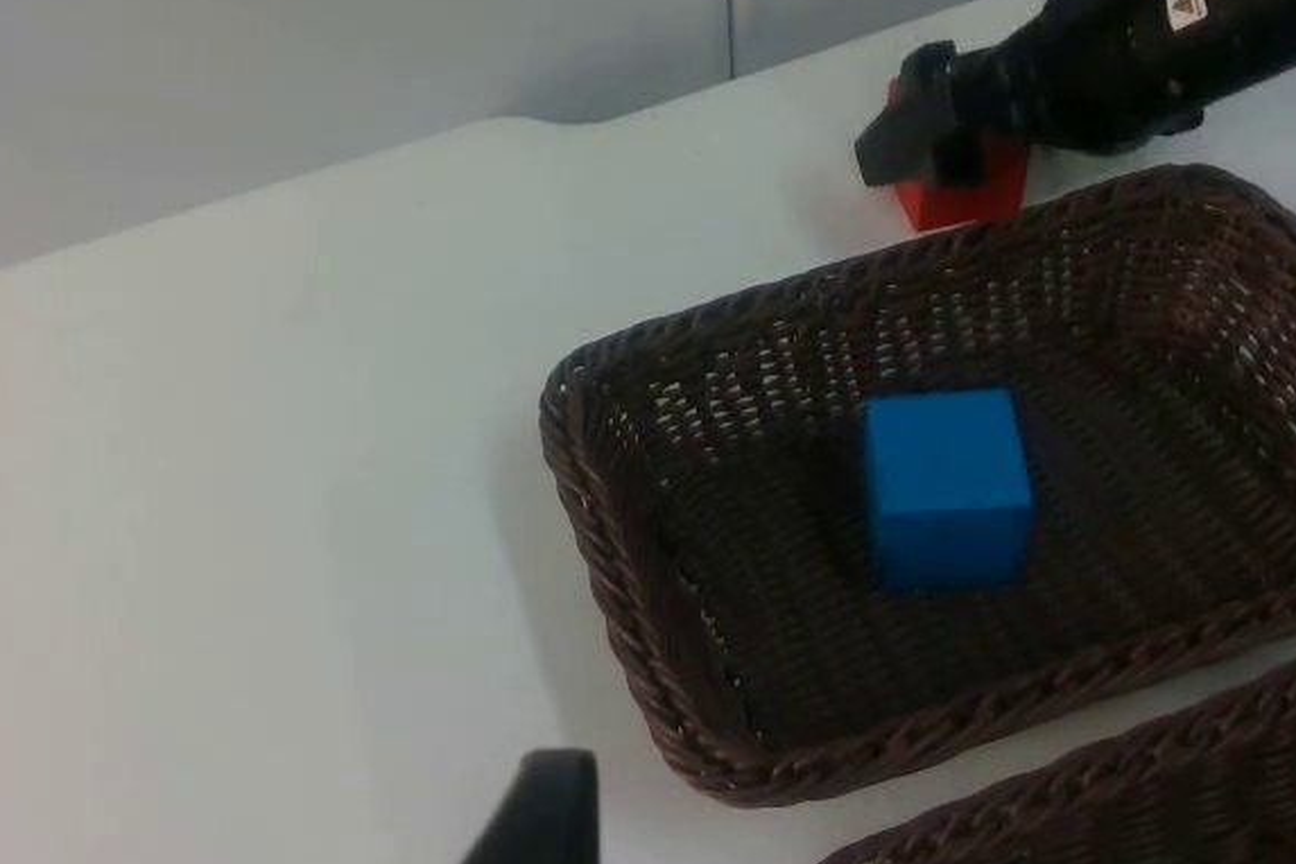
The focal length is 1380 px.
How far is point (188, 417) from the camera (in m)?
0.599
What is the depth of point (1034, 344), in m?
0.555
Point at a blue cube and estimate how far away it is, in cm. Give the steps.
Position in the image: (948, 480)
Edge pixels: (942, 395), (956, 587)
Apparent size = √((956 - 942)² + (587 - 395)²) = 193 px
Actual size ≈ 6.9 cm
Depth = focal length · actual size / apparent size = 1380 · 6.9 / 193 = 49.3 cm
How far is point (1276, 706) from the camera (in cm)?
41.4
